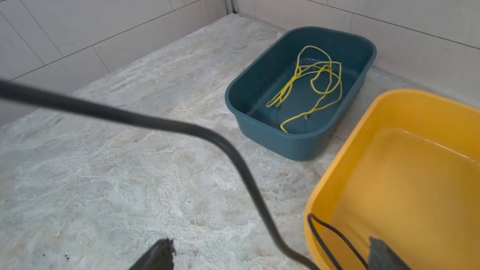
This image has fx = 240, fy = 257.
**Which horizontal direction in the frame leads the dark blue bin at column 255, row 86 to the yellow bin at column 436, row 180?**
right

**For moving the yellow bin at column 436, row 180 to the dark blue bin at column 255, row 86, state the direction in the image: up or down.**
up

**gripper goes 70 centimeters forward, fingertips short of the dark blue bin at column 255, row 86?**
Nope

